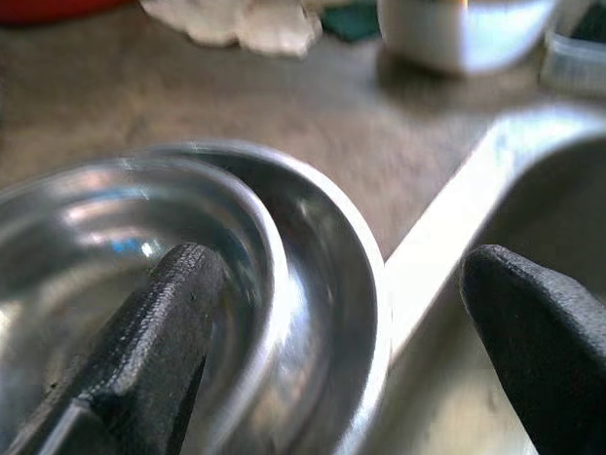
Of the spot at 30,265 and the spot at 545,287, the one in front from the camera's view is the spot at 545,287.
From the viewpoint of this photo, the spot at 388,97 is 29 centimetres away.
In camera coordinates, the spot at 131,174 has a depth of 17 centimetres.
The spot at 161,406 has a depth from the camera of 6 centimetres.
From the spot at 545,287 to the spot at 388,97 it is 24 centimetres.
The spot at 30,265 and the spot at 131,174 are 5 centimetres apart.
